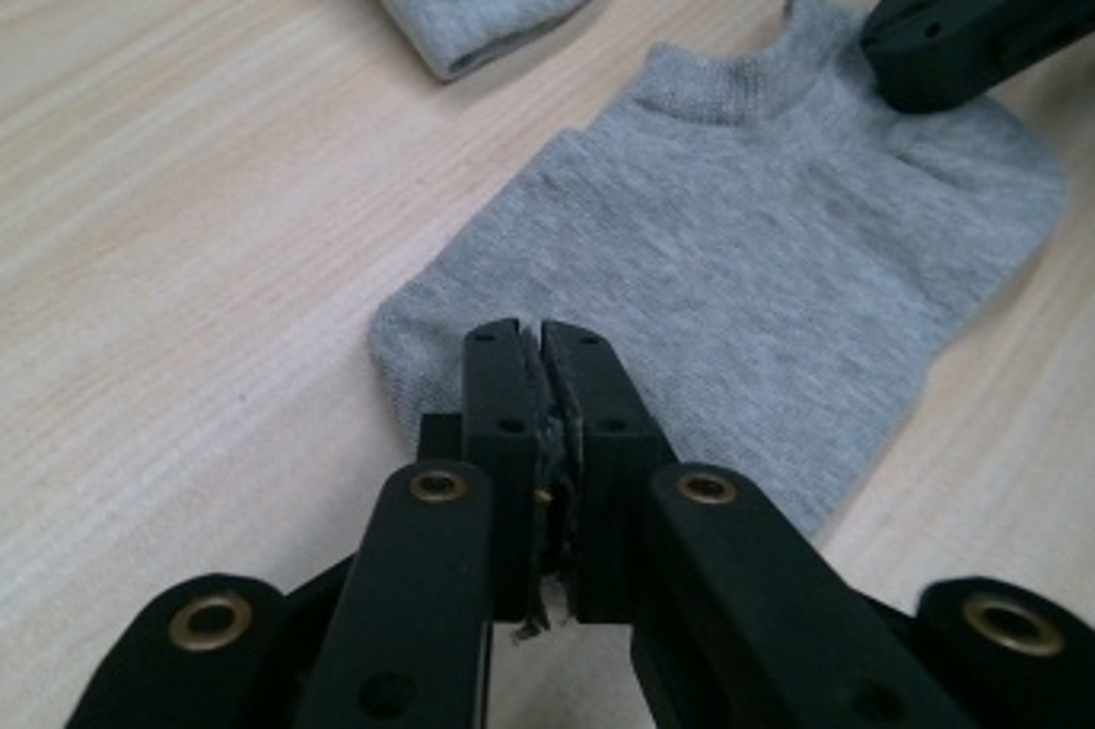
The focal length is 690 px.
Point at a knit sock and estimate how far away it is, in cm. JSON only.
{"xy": [771, 227], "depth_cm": 13.6}
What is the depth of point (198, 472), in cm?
10.9
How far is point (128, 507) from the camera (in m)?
0.106
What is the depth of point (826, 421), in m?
0.117
